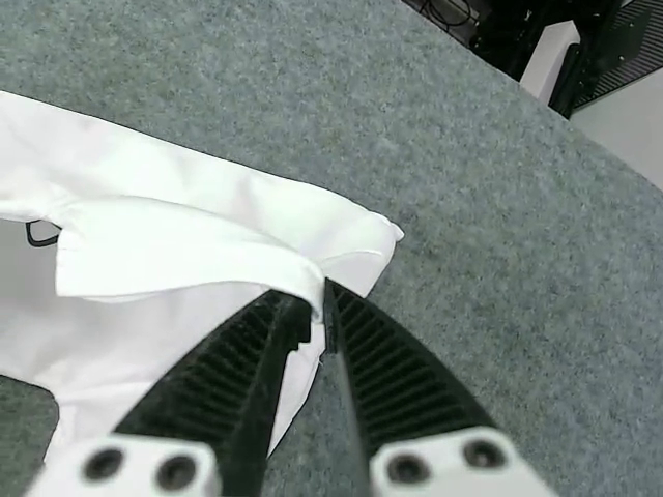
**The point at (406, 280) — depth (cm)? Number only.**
33.9

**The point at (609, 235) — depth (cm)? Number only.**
39.2

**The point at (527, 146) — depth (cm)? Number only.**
38.2

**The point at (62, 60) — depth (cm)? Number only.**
30.1

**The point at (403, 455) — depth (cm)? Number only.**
7.5

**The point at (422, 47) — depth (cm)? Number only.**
37.0

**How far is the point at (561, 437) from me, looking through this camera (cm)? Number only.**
35.6

